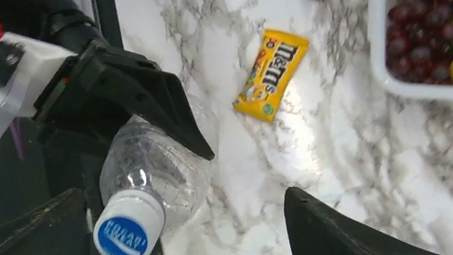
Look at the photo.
As the image shows it, is the yellow candy packet left or right of the blue-and-white cap seen at x=127, y=233? Return JSON.

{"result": "right"}

In the picture, does the path from the yellow candy packet to the blue-and-white cap seen at x=127, y=233 go down or up? Return JSON.

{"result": "down"}

Which is it for the blue-and-white cap seen at x=127, y=233 to reach the yellow candy packet: farther from the camera, or closer to it? Return JSON.

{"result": "farther"}

